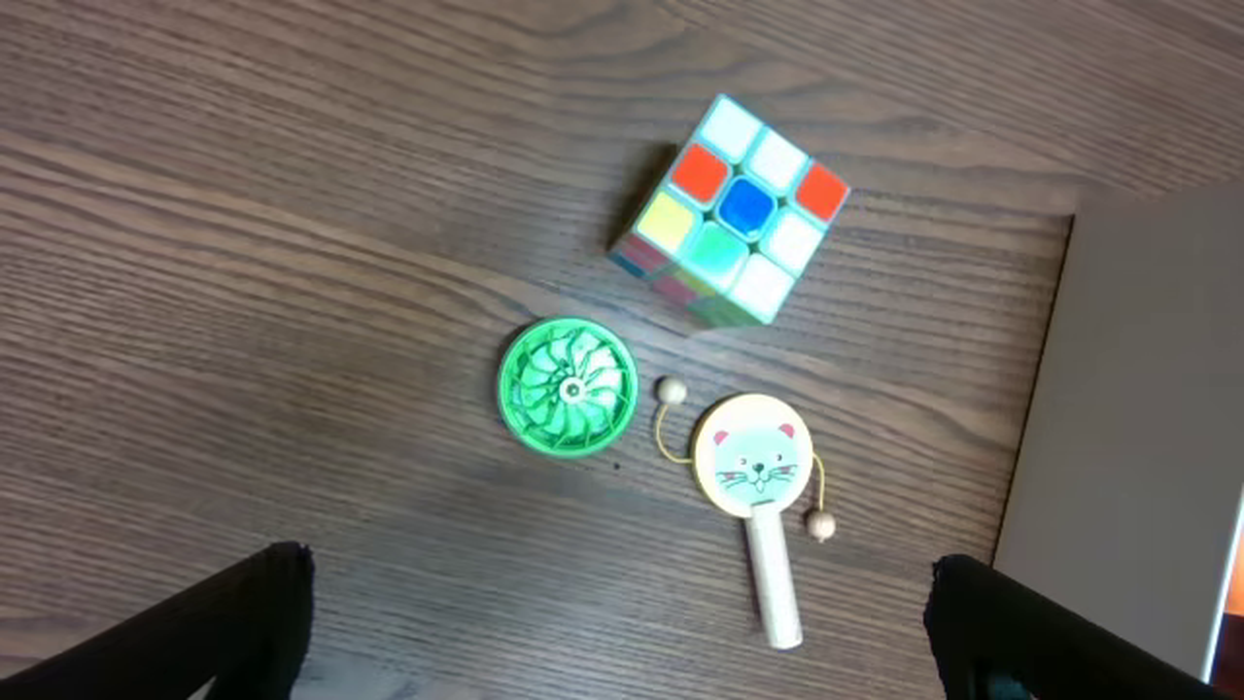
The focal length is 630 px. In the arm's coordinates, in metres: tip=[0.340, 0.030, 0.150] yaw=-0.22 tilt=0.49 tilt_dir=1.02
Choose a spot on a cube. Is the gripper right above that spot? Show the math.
Cube: at (720, 244)
Where the gripper would land: (557, 447)
Gap right in the image ≈ 0.049 m
Gap up in the image ≈ 0.070 m
Image right, in the arm's axes = (cos(yaw), sin(yaw)) = (cos(-0.22), sin(-0.22)) = (0.976, -0.218)
Image up, in the arm's axes = (-sin(yaw), cos(yaw)) = (0.218, 0.976)
Move = gap right * image right + gap up * image up = 0.049 * (0.976, -0.218) + 0.070 * (0.218, 0.976) = (0.063, 0.058) m
New position = tip + move = (0.340, 0.030) + (0.063, 0.058) = (0.403, 0.088) m
Distance to move = sqrt(0.063^2 + 0.058^2) = 0.086 m
Lined up (within 0.02 m)? 0.086 >= 0.02, so no
